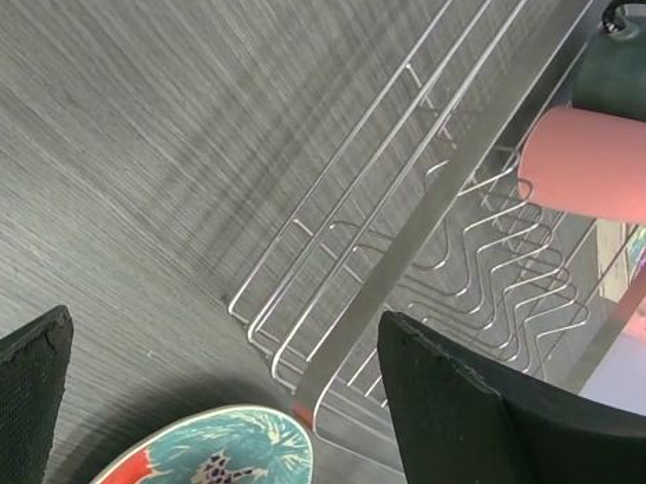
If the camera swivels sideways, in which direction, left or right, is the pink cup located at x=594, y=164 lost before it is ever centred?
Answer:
left
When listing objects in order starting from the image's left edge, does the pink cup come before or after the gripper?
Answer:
after
